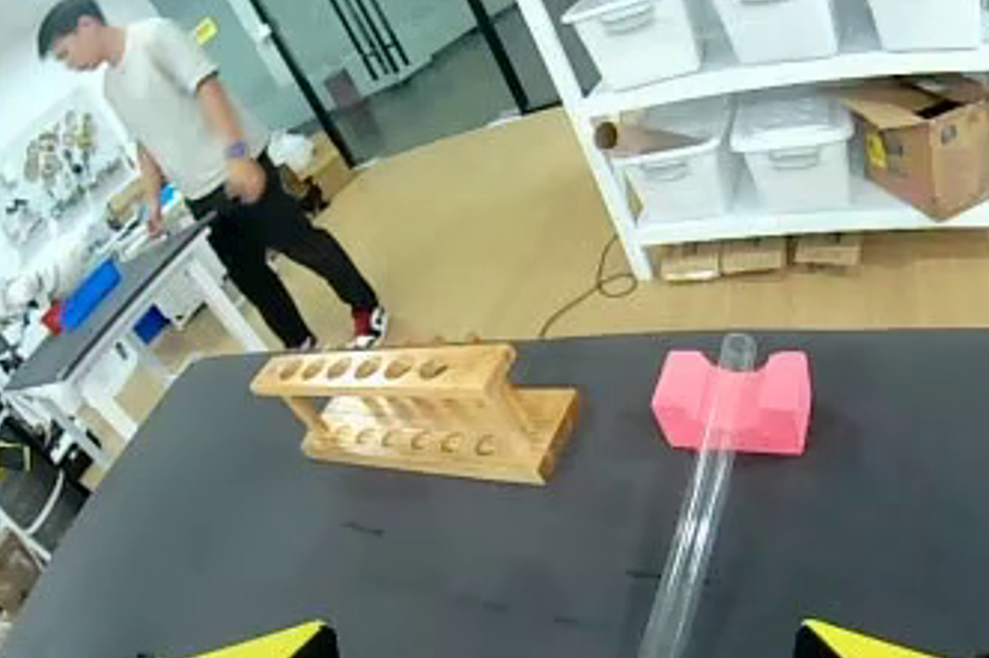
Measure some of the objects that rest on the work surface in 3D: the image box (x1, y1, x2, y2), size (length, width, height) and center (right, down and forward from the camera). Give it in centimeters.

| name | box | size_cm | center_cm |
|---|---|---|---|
| pink foam block | [652, 351, 810, 456] | [8.2, 4.1, 4.1] | [13.4, 4.1, 32.5] |

